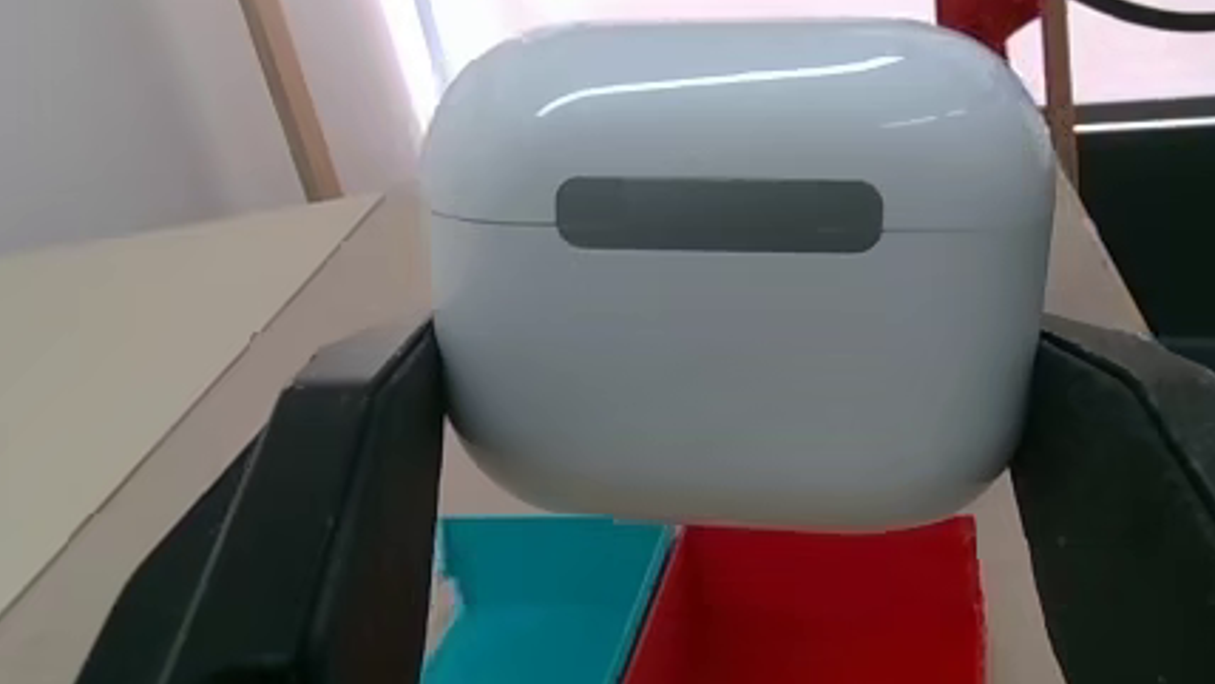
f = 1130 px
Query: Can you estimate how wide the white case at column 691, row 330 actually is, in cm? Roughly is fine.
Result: Approximately 5cm.
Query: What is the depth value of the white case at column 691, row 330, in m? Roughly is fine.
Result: About 0.09m.
